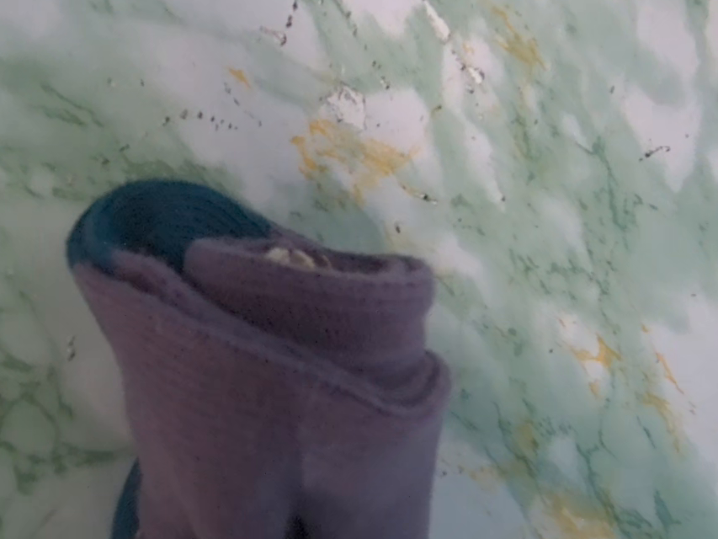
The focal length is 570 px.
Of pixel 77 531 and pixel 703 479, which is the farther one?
pixel 703 479

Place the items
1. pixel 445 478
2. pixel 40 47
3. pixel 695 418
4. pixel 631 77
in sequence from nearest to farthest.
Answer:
pixel 40 47, pixel 445 478, pixel 631 77, pixel 695 418

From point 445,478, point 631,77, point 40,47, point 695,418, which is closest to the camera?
point 40,47

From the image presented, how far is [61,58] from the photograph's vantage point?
4.01 inches

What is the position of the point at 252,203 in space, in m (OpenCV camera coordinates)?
(-0.024, -0.014, 0.126)

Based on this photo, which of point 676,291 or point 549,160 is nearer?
point 549,160

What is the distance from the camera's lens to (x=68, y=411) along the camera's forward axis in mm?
106

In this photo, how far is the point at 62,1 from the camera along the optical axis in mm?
101

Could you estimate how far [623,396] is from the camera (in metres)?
0.195

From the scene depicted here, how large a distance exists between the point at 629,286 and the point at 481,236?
0.193 feet

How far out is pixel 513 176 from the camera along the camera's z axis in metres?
0.168

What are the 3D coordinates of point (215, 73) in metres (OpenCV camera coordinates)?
(-0.032, -0.041, 0.120)

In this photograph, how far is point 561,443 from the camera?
181 mm

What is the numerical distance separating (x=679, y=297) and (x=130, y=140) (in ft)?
0.587

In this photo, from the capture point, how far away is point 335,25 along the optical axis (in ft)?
0.447

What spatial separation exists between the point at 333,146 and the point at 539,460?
0.336 feet

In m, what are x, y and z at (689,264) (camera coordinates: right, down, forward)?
(0.103, -0.003, 0.211)

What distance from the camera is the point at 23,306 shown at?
0.328 feet

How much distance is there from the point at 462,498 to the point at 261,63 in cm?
11.7

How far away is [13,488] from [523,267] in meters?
0.138

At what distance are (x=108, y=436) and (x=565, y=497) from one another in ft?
0.434

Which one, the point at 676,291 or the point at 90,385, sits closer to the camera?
the point at 90,385

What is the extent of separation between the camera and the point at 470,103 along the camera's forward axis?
16.0 cm
